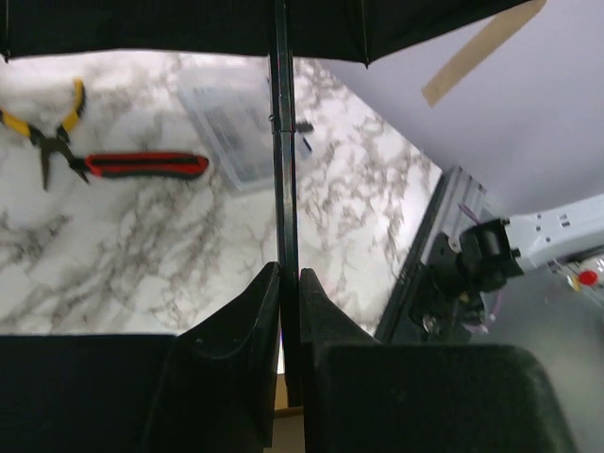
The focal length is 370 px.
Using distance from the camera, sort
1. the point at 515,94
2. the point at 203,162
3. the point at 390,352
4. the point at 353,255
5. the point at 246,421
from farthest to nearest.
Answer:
the point at 515,94
the point at 353,255
the point at 203,162
the point at 246,421
the point at 390,352

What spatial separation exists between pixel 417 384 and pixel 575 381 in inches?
32.48

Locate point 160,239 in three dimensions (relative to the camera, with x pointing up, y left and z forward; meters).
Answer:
(-0.010, 0.168, 0.431)

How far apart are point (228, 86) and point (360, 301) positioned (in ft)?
1.272

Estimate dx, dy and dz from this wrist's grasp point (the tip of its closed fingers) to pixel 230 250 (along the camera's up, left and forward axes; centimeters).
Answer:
(-0.6, 8.7, 31.7)

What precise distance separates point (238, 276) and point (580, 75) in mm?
622

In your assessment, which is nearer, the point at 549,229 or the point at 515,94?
the point at 549,229

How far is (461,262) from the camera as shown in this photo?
1.820 ft

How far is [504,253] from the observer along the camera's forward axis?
0.477 meters

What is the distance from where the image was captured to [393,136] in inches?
29.58

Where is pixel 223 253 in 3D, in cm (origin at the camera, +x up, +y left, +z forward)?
(-2.8, 10.1, 46.0)

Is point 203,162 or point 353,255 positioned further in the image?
point 353,255

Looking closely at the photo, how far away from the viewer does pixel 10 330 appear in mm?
329

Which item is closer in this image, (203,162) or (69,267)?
(69,267)

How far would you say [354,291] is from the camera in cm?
52.8

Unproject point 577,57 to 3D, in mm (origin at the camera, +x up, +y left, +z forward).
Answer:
(273, -428, 575)

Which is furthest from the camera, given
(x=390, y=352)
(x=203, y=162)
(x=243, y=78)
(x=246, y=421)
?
(x=243, y=78)

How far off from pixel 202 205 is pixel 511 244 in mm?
402

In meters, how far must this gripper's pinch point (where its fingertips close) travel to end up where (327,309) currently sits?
0.053

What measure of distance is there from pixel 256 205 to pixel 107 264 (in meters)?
0.203

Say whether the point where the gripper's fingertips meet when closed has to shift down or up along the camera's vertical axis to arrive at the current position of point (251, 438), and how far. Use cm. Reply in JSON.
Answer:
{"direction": "down", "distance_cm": 2.0}

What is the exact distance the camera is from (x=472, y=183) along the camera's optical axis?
2.638ft

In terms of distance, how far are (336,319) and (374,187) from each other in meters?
0.581

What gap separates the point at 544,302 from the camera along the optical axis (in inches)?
28.45

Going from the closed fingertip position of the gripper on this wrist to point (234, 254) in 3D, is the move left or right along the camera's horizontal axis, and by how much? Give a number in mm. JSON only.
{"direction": "left", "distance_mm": 82}

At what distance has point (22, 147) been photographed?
0.405 meters

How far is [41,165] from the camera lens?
40.4 cm
